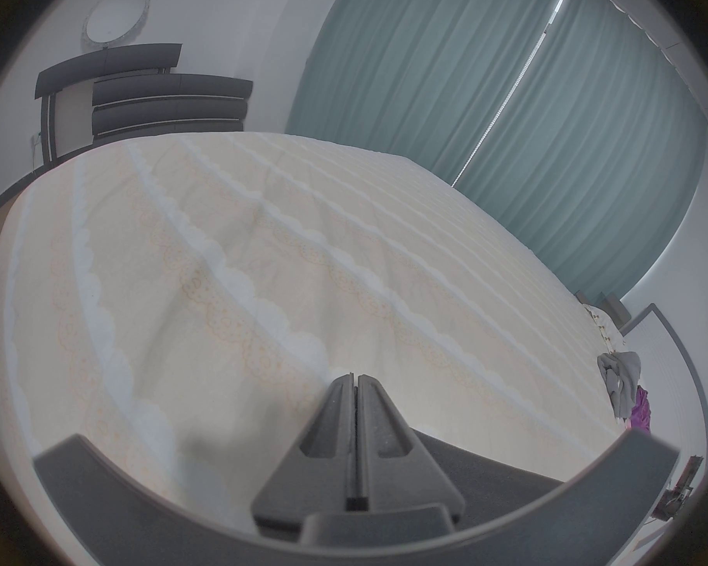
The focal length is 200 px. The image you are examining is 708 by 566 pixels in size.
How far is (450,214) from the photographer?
0.435 metres

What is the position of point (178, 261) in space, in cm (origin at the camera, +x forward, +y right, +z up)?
(10.0, -10.8, 1.2)

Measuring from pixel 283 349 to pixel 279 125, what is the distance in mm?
2170

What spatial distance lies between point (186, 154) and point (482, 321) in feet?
1.319

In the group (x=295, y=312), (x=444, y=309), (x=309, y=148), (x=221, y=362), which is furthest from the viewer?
(x=309, y=148)

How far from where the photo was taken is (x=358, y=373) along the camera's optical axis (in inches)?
4.13

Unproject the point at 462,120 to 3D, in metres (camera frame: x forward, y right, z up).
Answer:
(0.986, 0.710, 1.061)

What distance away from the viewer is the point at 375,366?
0.112m

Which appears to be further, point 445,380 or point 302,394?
point 445,380

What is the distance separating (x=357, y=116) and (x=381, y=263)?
171.3cm

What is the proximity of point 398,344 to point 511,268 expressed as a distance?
1.346 ft

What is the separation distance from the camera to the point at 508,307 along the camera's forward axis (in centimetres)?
24.2

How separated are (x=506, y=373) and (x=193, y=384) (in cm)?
23.5

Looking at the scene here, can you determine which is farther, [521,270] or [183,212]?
[521,270]

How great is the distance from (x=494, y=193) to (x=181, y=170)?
153.9cm

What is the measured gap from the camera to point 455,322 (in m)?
0.171

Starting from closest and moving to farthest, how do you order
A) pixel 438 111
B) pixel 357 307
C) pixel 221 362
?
pixel 221 362, pixel 357 307, pixel 438 111

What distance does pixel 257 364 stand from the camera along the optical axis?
8.7 cm

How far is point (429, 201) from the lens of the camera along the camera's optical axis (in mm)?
437

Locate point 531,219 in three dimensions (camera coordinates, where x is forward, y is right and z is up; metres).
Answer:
(1.039, 1.195, 0.419)

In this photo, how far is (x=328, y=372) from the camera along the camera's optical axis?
100 millimetres

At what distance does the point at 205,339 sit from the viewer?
8.2cm

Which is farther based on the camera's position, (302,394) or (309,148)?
(309,148)
